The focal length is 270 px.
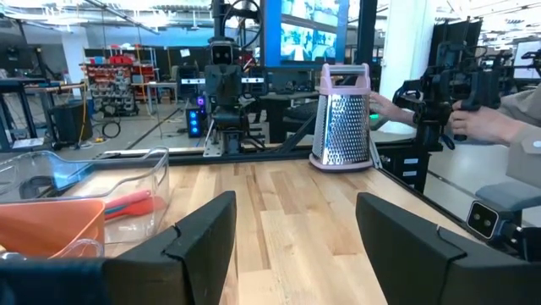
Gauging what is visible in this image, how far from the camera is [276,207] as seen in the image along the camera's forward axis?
1.288 feet

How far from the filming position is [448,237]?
69 mm

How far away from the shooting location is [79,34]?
3412 mm

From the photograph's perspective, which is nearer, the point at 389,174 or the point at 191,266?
the point at 191,266

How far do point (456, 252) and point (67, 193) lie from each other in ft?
1.659

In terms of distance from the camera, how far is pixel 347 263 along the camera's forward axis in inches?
11.71

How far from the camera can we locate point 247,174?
0.484 m

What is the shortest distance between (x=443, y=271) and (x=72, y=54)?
439.3 cm

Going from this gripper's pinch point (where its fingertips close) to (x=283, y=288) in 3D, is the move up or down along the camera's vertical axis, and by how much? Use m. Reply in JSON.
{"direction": "down", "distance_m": 0.111}

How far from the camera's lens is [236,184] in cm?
45.3

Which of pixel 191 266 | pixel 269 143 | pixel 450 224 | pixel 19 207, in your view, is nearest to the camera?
pixel 191 266

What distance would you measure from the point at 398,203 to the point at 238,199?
238 mm

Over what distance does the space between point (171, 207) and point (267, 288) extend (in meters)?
0.194

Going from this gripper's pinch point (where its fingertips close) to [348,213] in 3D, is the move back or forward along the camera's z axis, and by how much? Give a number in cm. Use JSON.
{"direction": "forward", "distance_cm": 27.2}

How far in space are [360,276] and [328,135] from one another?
0.279 meters

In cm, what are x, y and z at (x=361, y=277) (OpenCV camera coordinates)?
(9.1, 12.6, 28.1)

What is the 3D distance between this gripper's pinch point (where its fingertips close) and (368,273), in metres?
0.224

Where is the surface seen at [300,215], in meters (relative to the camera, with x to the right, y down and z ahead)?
(0.038, 0.083, 0.376)

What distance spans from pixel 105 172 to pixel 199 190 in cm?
18.6

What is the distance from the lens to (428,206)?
0.400m

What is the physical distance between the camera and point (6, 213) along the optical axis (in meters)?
0.250

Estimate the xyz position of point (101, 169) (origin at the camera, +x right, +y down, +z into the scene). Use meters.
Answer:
(-0.307, 0.025, 0.485)

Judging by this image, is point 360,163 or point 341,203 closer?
point 341,203

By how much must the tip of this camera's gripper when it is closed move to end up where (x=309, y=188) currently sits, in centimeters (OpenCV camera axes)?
(4.9, 3.5, 33.4)

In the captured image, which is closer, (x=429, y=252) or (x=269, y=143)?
(x=429, y=252)

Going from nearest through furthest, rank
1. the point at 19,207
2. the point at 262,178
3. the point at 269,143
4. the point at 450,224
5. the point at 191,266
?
the point at 191,266
the point at 19,207
the point at 450,224
the point at 262,178
the point at 269,143

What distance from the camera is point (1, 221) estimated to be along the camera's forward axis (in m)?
0.250
